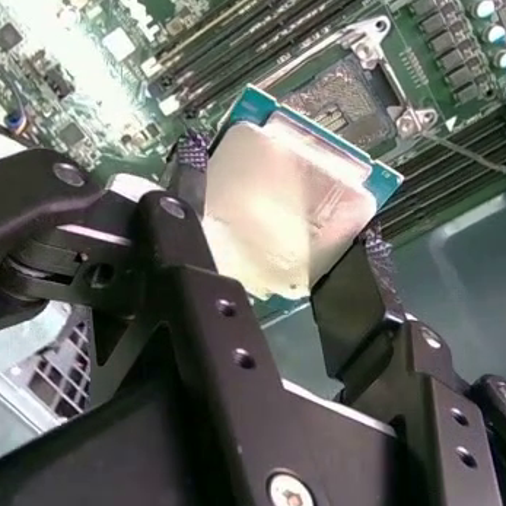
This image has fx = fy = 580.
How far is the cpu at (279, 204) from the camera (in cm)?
15.0
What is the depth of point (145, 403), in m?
0.073
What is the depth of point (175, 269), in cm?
9.1
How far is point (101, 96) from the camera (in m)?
0.313
